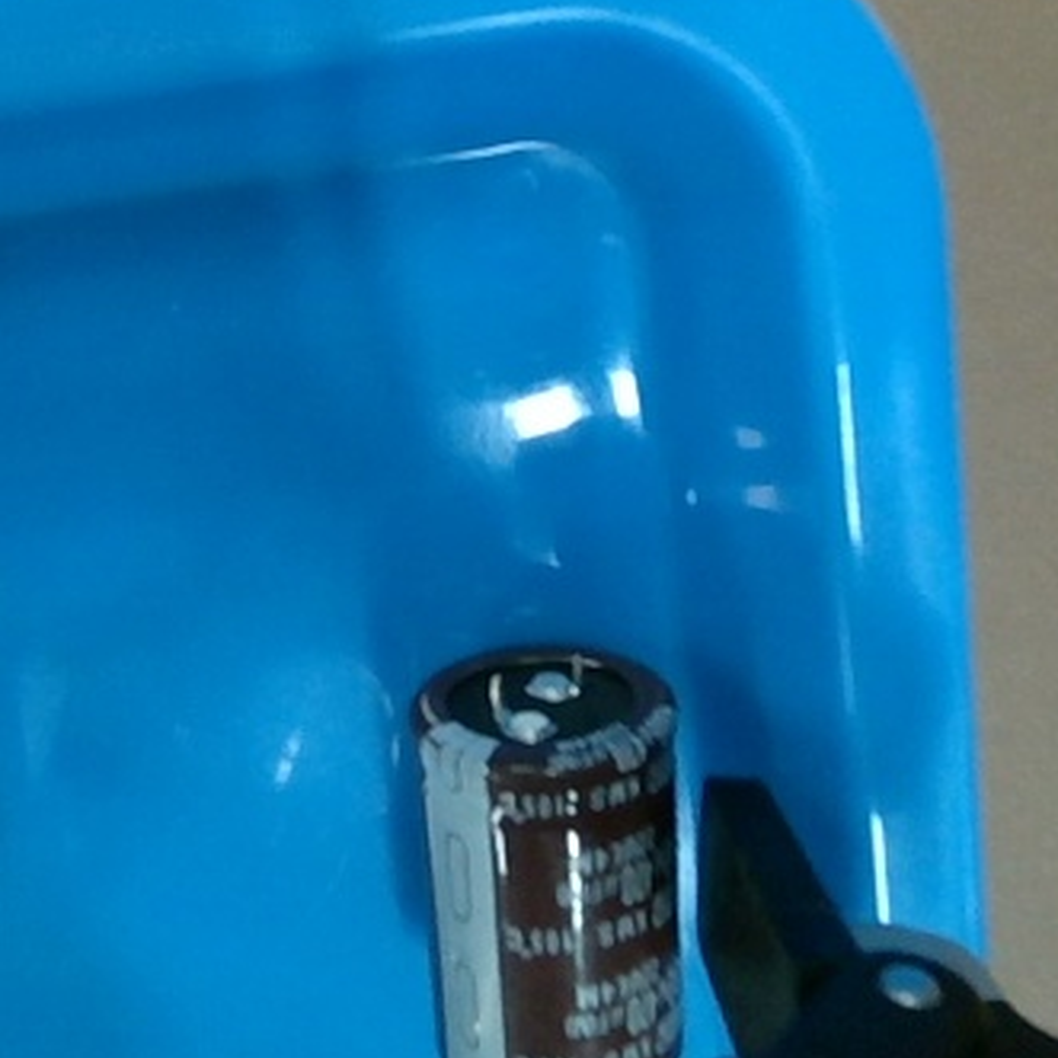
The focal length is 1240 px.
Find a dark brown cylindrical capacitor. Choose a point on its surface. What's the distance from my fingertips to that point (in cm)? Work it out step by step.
Where the fingertips would meet: pixel (335, 843), depth ≈ 16.4 cm
Dark brown cylindrical capacitor: pixel (541, 743), depth ≈ 13.0 cm
Forward = object depth - fingertip depth = 13.0 - 16.4 = -3.4 cm
Right of the fingertips ≈ 2.4 cm
Down from the fingertips ≈ -2.4 cm
Total distance = √(forward² + right² + down²) = √((-3.4)² + 2.4² + (-2.4)²) = 4.8 cm
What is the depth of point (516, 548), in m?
0.153
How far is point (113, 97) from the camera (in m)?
0.112
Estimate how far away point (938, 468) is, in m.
0.122
